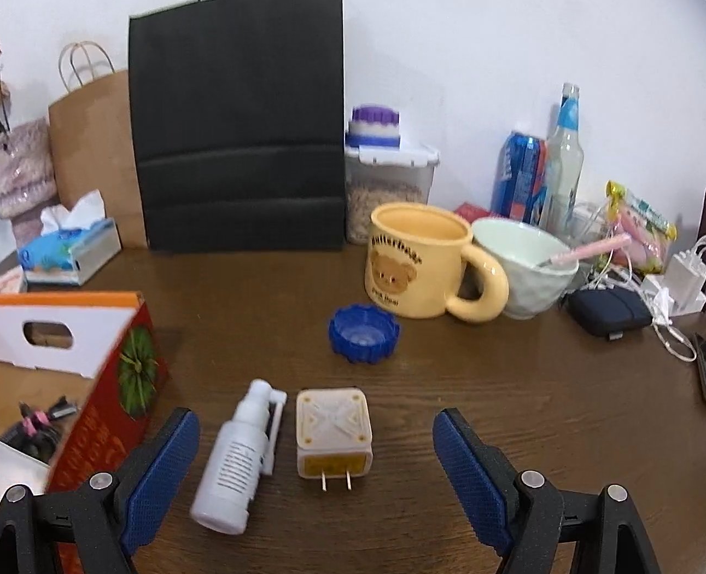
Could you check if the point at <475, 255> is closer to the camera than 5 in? no
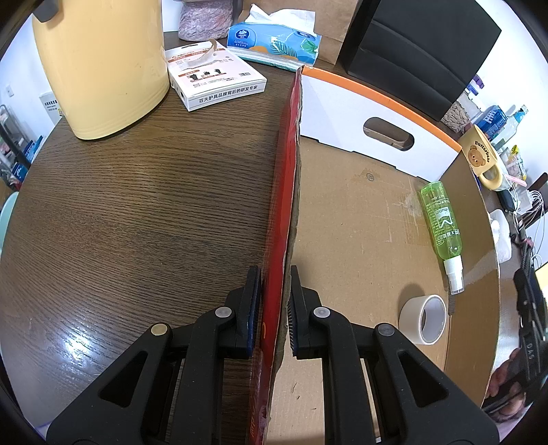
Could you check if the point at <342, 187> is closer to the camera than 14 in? yes
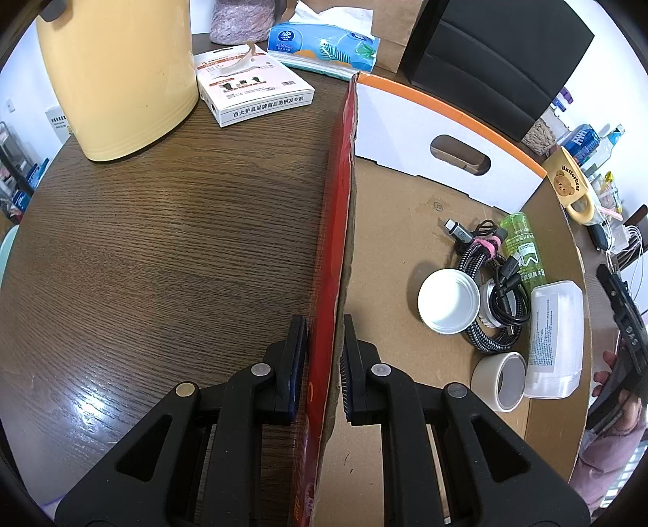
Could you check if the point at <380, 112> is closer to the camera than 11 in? yes
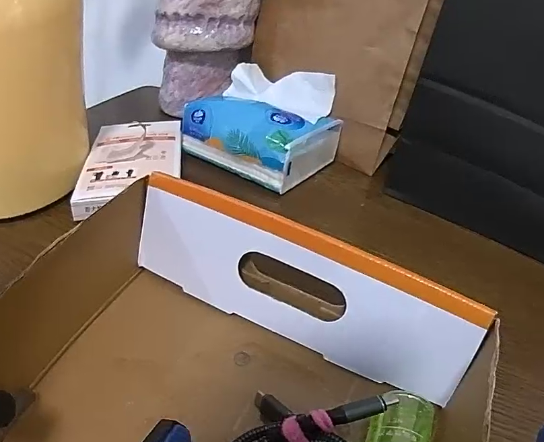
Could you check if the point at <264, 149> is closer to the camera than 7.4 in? no
